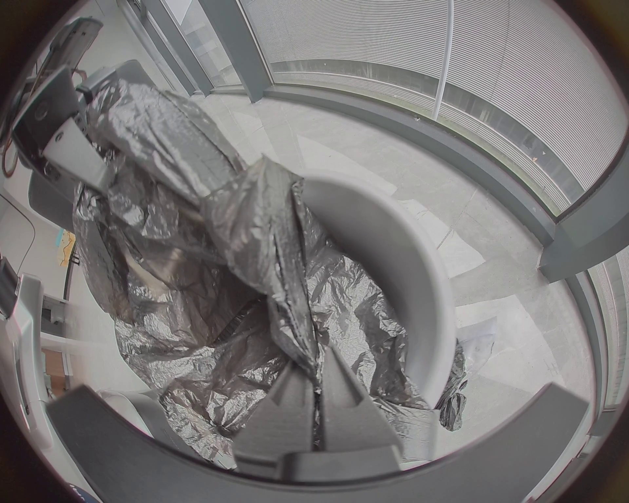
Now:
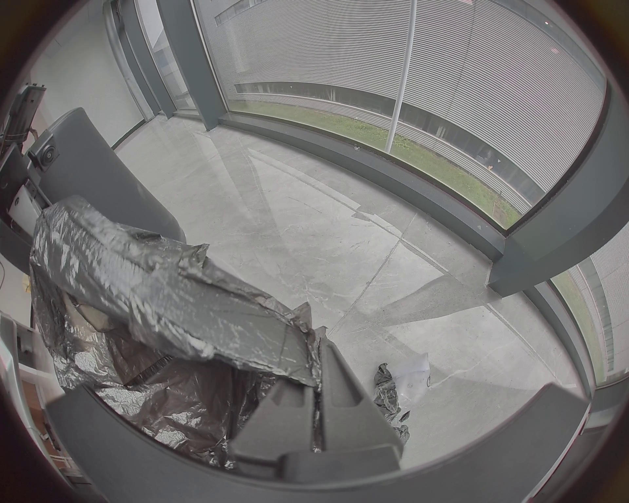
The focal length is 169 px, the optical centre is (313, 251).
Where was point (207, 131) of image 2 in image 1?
[252, 103]
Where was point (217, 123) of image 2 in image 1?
[263, 95]
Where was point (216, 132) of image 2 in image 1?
[262, 104]
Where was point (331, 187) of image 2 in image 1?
[393, 155]
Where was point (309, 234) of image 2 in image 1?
hidden
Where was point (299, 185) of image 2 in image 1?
[360, 152]
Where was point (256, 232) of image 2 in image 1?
hidden
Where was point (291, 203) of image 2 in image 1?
[354, 168]
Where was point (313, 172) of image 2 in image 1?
[373, 140]
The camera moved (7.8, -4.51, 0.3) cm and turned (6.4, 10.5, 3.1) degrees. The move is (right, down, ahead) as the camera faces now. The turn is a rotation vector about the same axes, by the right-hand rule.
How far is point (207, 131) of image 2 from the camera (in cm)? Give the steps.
Same point in image 1: (252, 103)
Lens distortion: too large to triangulate
Depth ~ 79.2 cm
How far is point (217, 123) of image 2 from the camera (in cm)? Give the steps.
Same point in image 1: (263, 95)
Lens distortion: too large to triangulate
Depth ~ 80.1 cm
